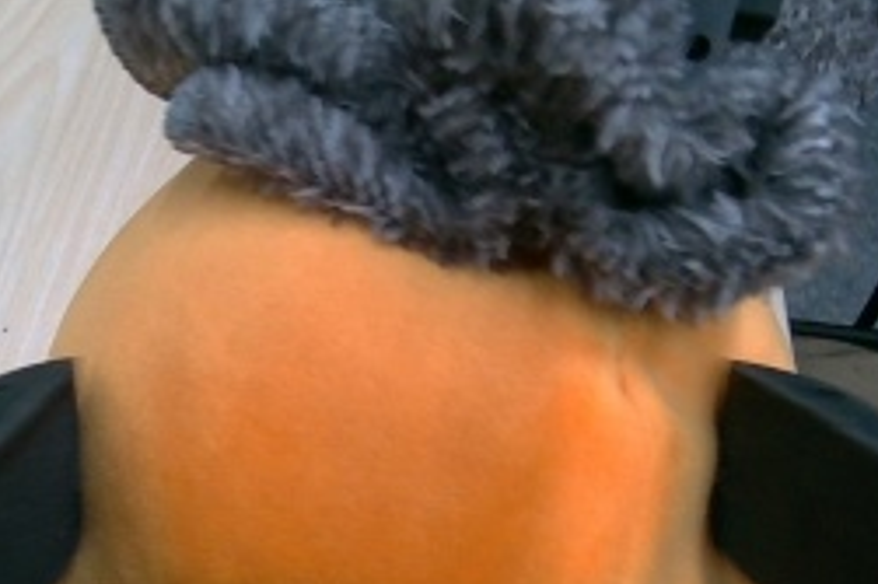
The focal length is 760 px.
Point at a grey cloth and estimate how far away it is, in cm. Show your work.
Pixel: (498, 99)
Edges: (166, 122), (858, 122)
Size in the image = 858 − 166 = 692 px
True size ≈ 7.4 cm
Distance = focal length × true size / size in the image = 760 × 7.4 / 692 = 8.1 cm
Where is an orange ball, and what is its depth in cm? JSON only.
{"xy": [411, 505], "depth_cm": 7.7}
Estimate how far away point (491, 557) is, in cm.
7.7
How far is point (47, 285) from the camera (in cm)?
21.7
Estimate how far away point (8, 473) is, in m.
0.07
